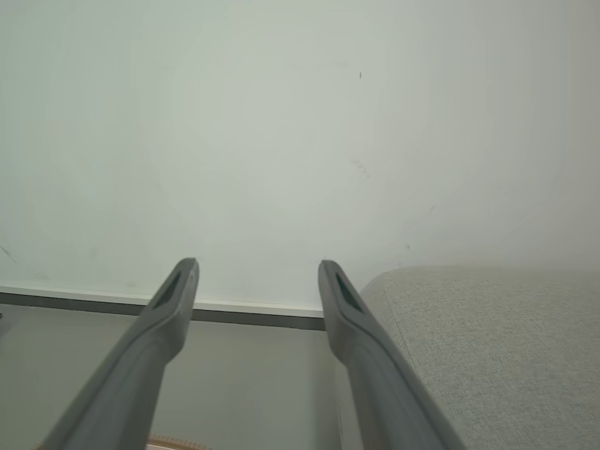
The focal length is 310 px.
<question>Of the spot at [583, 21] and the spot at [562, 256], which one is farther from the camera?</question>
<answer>Out of the spot at [562, 256] and the spot at [583, 21], the one further from the camera is the spot at [562, 256].</answer>
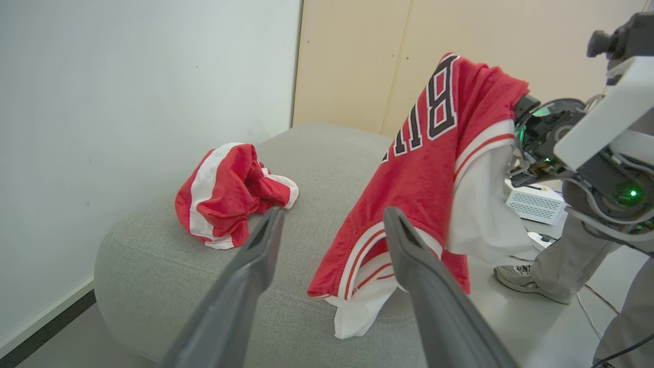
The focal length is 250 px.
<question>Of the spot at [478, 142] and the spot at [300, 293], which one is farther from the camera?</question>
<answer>Out of the spot at [300, 293] and the spot at [478, 142], the one further from the camera is the spot at [300, 293].</answer>
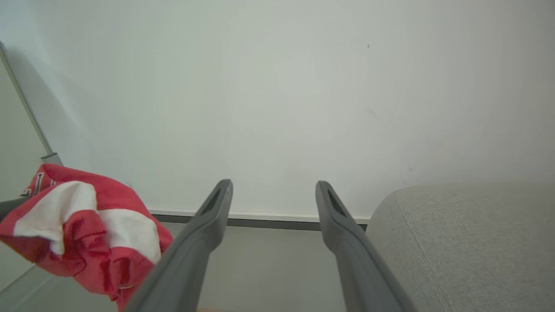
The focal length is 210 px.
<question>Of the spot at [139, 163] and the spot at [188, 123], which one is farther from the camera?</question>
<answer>Out of the spot at [188, 123] and the spot at [139, 163], the one further from the camera is the spot at [139, 163].</answer>
